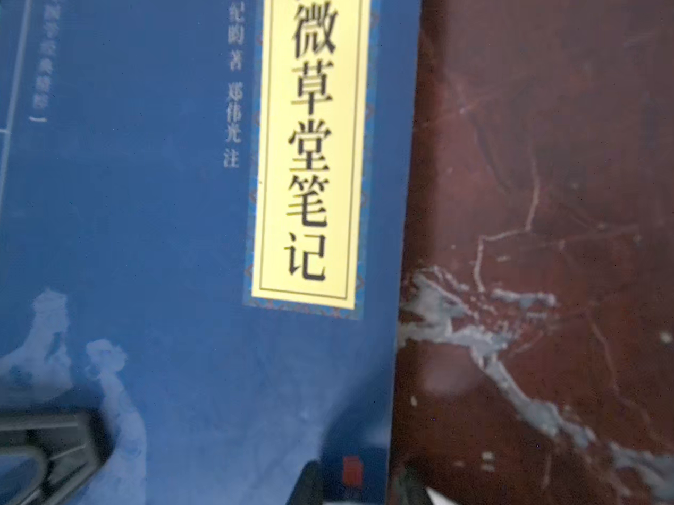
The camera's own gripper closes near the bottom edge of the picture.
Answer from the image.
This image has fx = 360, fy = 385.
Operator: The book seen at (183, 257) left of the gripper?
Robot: yes
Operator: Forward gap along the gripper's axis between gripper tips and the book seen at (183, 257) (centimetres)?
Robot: about 3.3 centimetres
